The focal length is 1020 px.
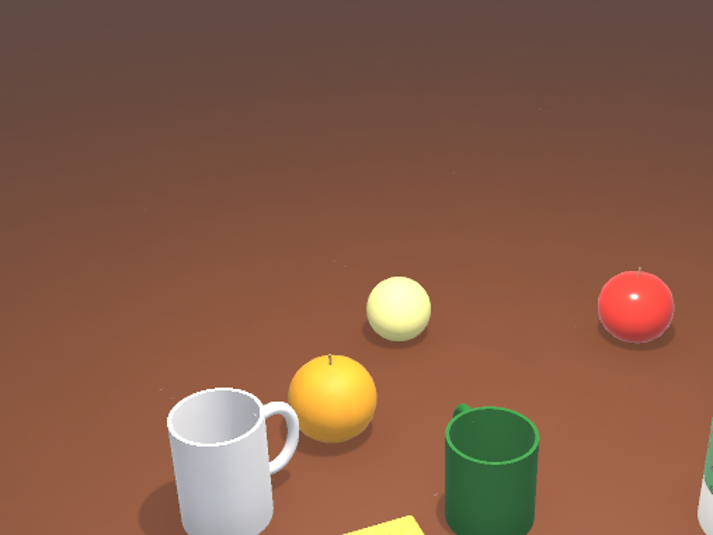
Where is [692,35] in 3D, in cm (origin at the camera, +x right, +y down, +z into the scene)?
(66.9, -46.1, 201.2)

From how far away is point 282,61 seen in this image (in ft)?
6.391

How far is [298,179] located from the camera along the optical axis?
1.443 metres

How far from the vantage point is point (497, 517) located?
2.560 ft

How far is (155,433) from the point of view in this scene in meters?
0.936

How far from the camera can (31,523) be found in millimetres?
837

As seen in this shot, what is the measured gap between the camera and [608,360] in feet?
3.329

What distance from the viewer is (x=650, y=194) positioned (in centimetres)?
135.8

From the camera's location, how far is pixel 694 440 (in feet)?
2.950

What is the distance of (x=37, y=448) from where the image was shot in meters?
0.923

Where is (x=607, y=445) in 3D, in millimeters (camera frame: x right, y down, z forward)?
(221, 157, 897)
